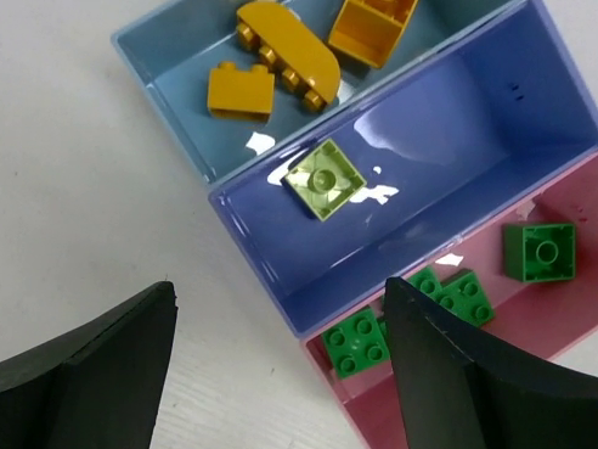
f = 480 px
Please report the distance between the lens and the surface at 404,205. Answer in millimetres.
I'd estimate 279mm.
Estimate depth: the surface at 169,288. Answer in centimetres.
Roughly 14.4cm from the viewpoint.
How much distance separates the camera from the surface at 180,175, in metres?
It's about 0.269m away.
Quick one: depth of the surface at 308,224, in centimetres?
I'd estimate 27.4cm.
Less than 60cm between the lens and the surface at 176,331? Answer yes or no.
yes
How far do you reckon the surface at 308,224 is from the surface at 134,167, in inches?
Best guess: 4.0in.
